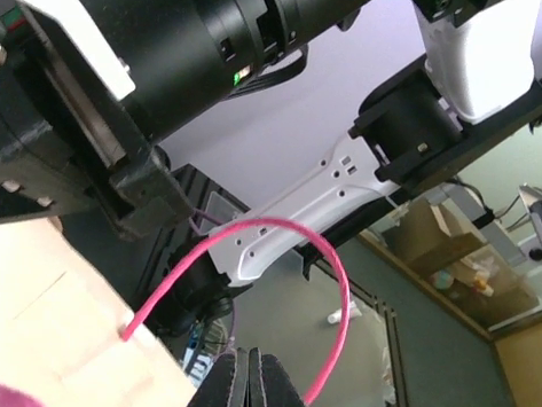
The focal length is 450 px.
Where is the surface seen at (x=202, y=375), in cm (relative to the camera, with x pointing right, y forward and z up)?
(-8.7, 55.3, -21.6)

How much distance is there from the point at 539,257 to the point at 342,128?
15.09 inches

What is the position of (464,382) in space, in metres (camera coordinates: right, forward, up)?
(1.172, 2.727, -1.084)

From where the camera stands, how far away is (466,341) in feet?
10.240

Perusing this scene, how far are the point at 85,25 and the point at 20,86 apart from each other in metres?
0.025

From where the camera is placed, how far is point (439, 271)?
3.230 meters

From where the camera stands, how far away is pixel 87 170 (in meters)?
0.142

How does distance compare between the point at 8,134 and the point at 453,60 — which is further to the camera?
the point at 453,60

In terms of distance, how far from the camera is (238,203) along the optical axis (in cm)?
83.2

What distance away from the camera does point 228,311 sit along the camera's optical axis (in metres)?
0.494

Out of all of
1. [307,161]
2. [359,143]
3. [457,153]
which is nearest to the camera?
[457,153]

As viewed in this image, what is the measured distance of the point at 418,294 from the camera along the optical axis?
301.4cm

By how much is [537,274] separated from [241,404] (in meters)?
3.813

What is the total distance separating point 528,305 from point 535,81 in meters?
3.704

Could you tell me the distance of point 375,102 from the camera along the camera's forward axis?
1.315 ft

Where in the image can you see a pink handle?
(345, 300)

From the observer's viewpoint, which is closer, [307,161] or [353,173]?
[353,173]

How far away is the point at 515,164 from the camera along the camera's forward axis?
95.61 inches
